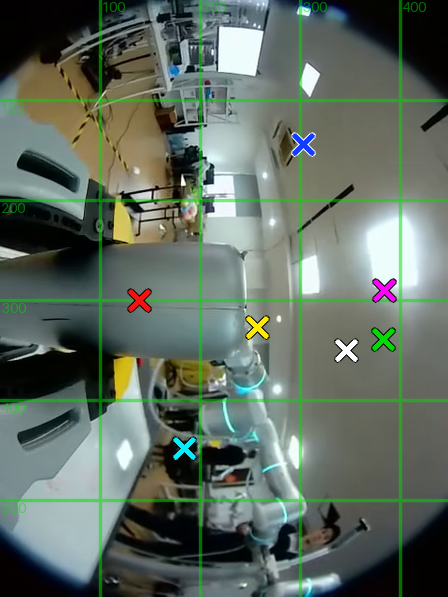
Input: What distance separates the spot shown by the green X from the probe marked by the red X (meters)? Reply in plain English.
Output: It's about 2.19 m.
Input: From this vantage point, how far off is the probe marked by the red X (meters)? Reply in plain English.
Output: 0.07 m.
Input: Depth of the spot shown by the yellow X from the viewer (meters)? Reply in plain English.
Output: 4.89 m from the camera.
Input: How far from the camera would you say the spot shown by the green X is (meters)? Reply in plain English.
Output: Roughly 1.42 m.
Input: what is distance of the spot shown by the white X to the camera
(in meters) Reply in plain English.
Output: 2.06 m.
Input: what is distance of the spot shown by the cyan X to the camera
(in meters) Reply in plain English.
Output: Depth: 1.99 m.
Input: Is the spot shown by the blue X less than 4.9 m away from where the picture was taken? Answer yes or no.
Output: Yes
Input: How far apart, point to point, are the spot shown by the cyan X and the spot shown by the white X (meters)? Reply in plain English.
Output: Just about 2.41 m.
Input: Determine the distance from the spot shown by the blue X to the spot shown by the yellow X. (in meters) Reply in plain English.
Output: Roughly 4.22 m.
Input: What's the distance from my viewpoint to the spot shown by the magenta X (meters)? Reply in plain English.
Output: I'd say 1.41 m.
